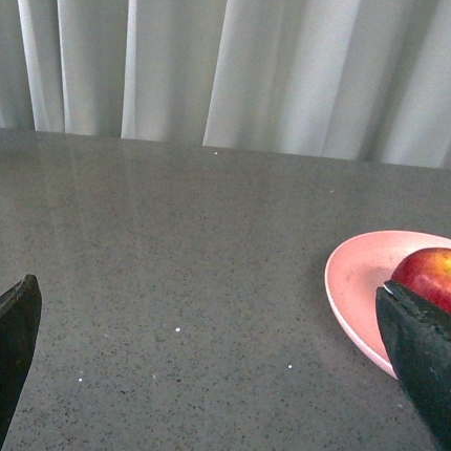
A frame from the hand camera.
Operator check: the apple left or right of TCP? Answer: right
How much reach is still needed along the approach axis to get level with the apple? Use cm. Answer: 20.4 centimeters
